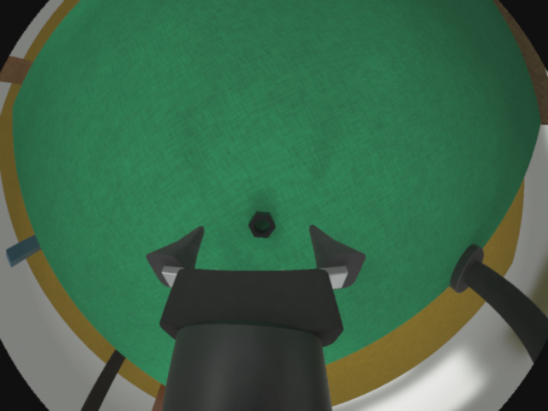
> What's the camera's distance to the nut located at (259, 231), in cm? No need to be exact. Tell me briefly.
15cm, roughly.
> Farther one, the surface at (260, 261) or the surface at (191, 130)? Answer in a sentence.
That would be the surface at (260, 261).
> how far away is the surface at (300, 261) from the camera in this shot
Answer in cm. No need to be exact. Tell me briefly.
17cm from the camera.
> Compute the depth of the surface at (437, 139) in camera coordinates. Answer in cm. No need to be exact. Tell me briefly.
Somewhere near 15cm.
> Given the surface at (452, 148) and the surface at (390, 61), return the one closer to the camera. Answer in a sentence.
It's the surface at (390, 61).
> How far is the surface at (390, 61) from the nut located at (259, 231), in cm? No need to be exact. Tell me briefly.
About 22cm, straight-line.
